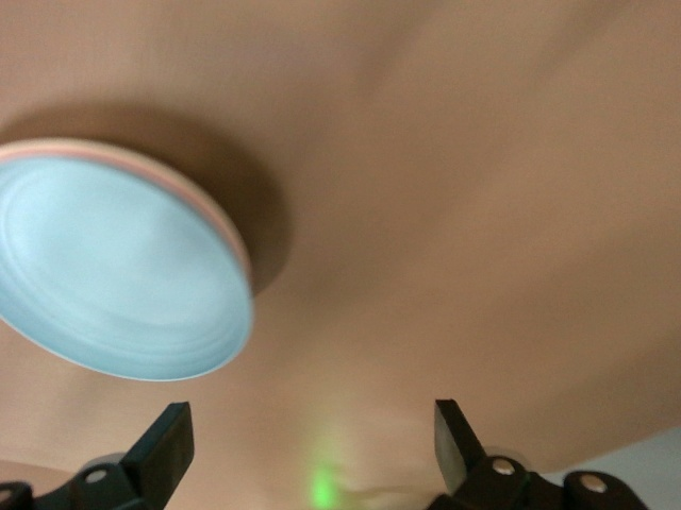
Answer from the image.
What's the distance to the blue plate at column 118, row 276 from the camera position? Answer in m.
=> The camera is 0.293 meters from the blue plate at column 118, row 276.
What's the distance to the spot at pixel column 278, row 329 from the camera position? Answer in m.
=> The camera is 0.361 meters from the spot at pixel column 278, row 329.
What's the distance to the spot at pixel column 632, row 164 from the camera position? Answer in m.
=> The camera is 0.272 meters from the spot at pixel column 632, row 164.
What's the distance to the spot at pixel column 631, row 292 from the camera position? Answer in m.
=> The camera is 0.355 meters from the spot at pixel column 631, row 292.
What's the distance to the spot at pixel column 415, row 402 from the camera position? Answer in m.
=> The camera is 0.455 meters from the spot at pixel column 415, row 402.
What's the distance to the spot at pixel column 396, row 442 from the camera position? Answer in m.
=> The camera is 0.523 meters from the spot at pixel column 396, row 442.
